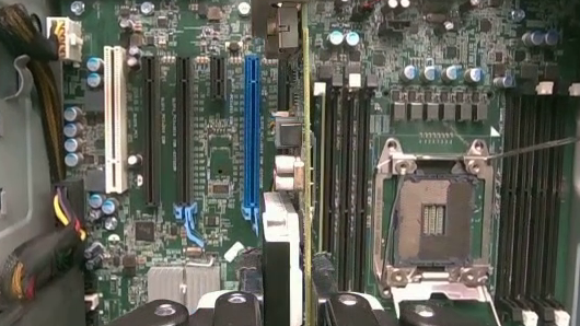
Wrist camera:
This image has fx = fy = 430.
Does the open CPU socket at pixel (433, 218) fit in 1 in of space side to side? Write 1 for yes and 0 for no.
0
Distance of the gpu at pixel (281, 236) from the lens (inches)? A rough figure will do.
5 in
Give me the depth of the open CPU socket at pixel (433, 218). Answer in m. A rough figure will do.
0.27 m
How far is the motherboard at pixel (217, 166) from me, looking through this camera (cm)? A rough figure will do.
27 cm
